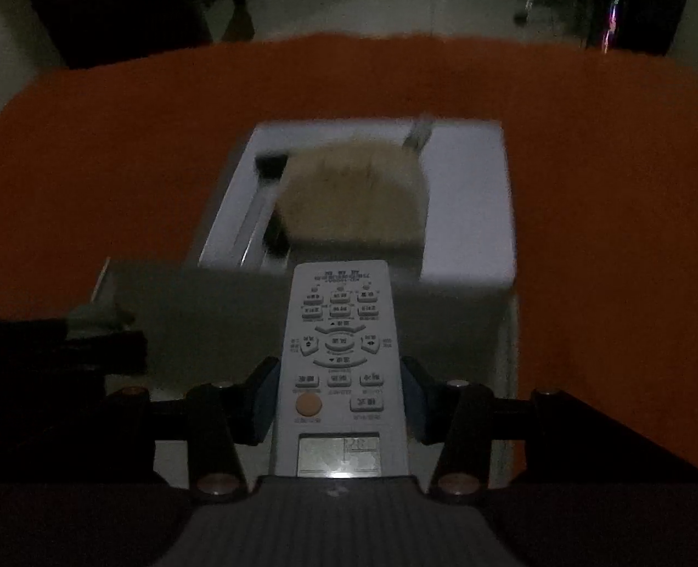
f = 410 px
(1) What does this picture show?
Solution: In a dim room, a black gripper holds a white remote control with an orange button, with a pale box and a rounded tan object behind it on an orange-red surface.
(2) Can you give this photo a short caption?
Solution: Gripper holding a white remote
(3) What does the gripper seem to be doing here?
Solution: It seems to be picking up a remote control or placing it in or near a pale box.
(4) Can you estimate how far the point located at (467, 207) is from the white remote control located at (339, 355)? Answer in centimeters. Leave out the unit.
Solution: 36.9
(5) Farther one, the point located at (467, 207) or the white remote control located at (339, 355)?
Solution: point located at (467, 207)
